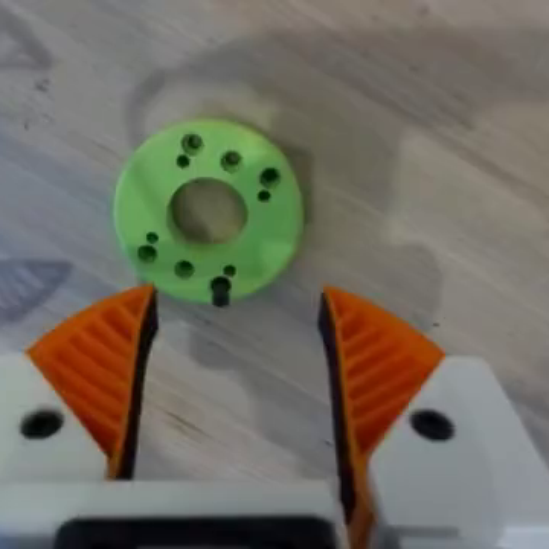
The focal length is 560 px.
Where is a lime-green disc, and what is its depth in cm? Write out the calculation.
Pixel: (205, 150)
Endpoints: (124, 252), (291, 169)
Span in the image = √((291 − 124)² + (252 − 169)²) = 186 px
Actual span ≈ 8.7 cm
Depth = focal length × actual span / span in the image = 560 × 8.7 / 186 = 26.2 cm
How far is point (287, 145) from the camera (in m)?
0.265
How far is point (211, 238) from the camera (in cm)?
27.7
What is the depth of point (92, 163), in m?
0.275
